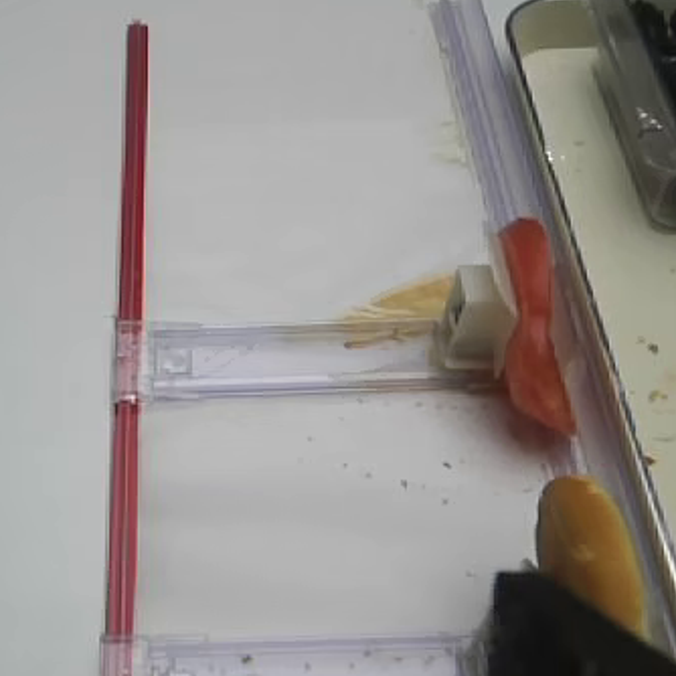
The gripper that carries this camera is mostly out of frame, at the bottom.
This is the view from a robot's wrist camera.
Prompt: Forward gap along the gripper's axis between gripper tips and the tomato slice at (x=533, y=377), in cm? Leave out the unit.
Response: 23.3

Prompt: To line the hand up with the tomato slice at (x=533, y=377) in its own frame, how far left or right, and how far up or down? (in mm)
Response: right by 121, down by 47

